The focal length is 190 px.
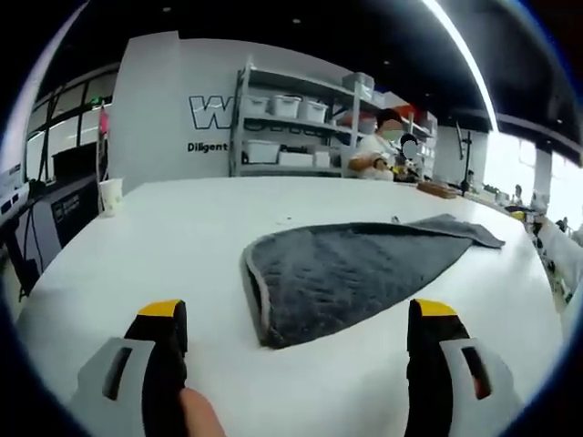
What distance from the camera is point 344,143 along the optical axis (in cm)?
295.9

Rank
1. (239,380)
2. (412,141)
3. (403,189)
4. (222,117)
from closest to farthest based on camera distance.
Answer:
(239,380) < (403,189) < (412,141) < (222,117)

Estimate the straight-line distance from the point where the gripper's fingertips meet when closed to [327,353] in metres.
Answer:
0.062

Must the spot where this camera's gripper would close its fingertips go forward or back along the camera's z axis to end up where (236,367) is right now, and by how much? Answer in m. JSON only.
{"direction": "back", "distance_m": 0.022}

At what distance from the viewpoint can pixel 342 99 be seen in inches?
99.14

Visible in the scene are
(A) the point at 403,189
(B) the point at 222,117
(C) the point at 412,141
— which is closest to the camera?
(A) the point at 403,189

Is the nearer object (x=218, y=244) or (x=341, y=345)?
(x=341, y=345)

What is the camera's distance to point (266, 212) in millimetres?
429

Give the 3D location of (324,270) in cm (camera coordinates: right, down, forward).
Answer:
(3.4, 6.2, 21.8)

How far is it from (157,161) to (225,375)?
8.470 feet

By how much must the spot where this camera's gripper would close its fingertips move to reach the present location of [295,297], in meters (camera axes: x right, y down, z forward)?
(0.003, 0.024, 0.047)

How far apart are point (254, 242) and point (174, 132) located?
2.442m

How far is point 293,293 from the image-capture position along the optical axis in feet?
0.580

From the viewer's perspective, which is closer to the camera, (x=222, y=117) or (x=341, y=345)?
(x=341, y=345)

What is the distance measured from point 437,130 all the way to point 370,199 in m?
6.187

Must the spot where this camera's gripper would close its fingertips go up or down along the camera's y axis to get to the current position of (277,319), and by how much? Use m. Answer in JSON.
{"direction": "down", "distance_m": 0.032}

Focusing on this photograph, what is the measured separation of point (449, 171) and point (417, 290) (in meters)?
6.105

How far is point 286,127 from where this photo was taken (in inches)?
100.96

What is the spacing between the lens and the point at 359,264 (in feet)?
0.774

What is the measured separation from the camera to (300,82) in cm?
196.6

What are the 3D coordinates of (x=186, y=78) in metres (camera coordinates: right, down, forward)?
(-1.378, -1.762, 1.667)

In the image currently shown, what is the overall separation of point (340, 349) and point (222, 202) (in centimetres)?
44.3

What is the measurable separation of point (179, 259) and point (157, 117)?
2.474 metres

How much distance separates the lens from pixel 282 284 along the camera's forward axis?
18.7 cm

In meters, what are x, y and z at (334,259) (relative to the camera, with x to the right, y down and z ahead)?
(0.051, 0.054, 0.243)

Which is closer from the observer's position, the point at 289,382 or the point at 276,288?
the point at 289,382

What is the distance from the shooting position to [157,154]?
1.853 metres
